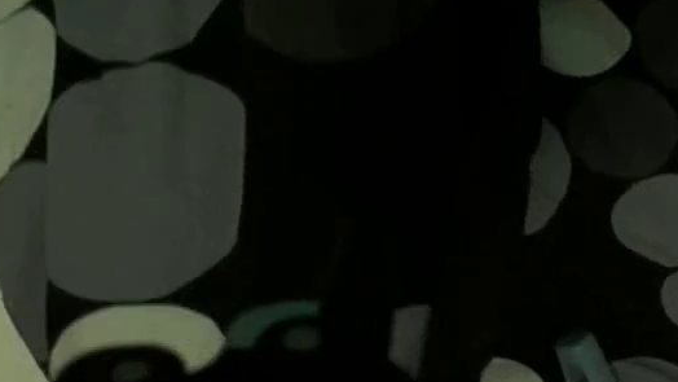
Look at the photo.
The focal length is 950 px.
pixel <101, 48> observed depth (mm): 488
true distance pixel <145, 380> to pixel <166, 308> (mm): 365
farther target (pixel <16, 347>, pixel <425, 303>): pixel <16, 347>
